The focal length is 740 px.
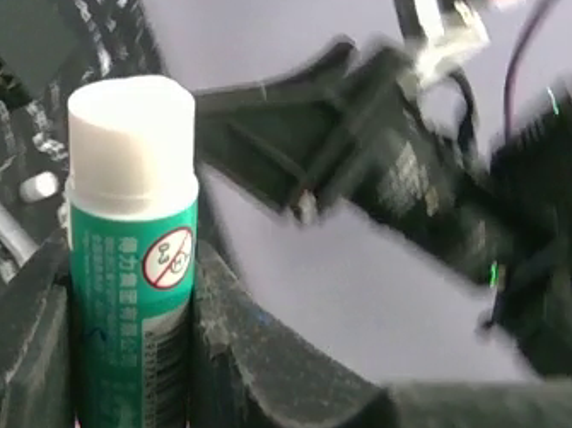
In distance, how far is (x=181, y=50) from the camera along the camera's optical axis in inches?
34.17

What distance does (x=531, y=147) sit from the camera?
1.287 ft

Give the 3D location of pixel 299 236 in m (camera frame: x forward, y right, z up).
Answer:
(0.869, 0.012, -0.024)

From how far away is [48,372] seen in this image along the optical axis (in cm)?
9.0

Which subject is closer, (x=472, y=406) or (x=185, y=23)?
(x=472, y=406)

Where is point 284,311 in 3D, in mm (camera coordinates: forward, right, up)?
(908, -6, -115)

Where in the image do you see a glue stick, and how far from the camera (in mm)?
(130,196), 97 mm

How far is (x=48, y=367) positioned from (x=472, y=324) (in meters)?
0.782

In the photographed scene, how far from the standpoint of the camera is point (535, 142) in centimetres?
39.1

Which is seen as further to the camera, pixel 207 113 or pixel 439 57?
pixel 439 57

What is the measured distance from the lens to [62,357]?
4.06 inches

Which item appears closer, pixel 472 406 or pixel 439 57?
pixel 472 406

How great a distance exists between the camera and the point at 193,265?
0.368 feet

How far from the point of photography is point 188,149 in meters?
0.102

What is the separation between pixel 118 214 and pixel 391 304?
30.69 inches

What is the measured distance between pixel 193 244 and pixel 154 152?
0.020 meters

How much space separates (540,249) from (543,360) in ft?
0.193

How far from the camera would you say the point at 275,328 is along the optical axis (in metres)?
0.098
